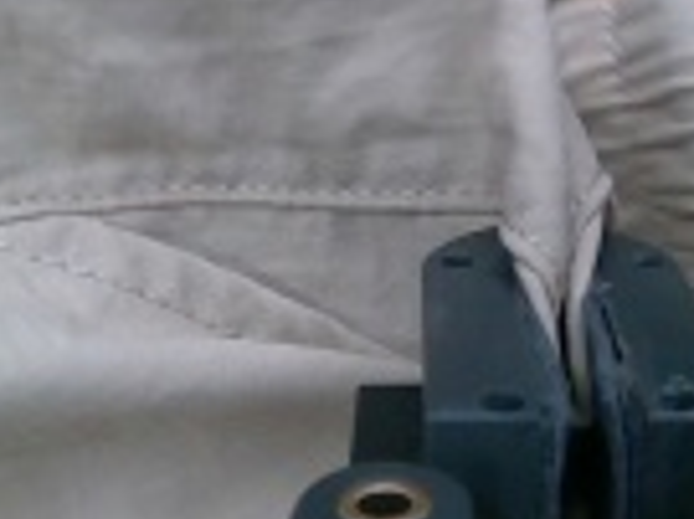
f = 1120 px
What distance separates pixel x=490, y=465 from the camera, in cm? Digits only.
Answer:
7.3
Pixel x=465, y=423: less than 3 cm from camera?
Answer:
no
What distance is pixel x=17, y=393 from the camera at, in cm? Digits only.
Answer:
13.0
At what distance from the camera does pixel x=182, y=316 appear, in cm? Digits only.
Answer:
13.6
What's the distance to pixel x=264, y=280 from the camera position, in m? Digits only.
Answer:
0.134
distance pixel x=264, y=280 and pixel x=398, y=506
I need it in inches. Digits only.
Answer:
2.7
